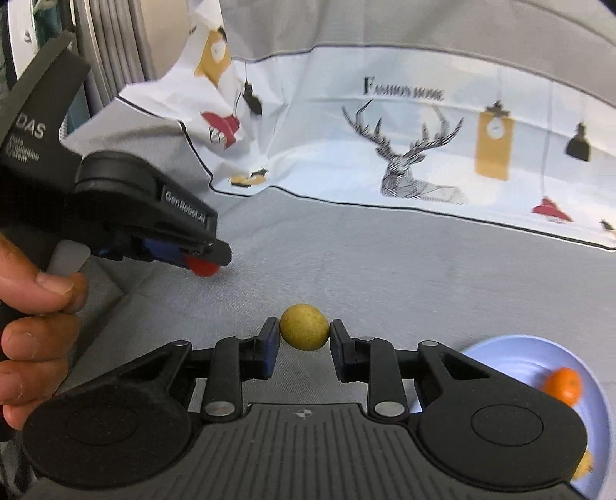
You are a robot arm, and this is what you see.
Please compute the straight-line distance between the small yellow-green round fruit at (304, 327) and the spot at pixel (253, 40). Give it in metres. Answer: A string stretched from the small yellow-green round fruit at (304, 327) to the spot at pixel (253, 40) would measure 0.505 metres.
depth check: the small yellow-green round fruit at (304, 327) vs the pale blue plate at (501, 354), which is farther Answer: When the small yellow-green round fruit at (304, 327) and the pale blue plate at (501, 354) are compared by camera distance, the farther is the pale blue plate.
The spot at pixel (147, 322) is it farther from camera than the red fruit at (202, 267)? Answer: yes
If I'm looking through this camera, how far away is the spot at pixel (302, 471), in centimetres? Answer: Relative to the camera, the spot at pixel (302, 471) sits at a depth of 4.0 centimetres.
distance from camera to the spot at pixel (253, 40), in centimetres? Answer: The z-distance from the camera to the spot at pixel (253, 40) is 39.9 centimetres.
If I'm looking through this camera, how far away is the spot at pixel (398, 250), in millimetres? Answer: The estimated depth of the spot at pixel (398, 250) from the camera is 305 millimetres.
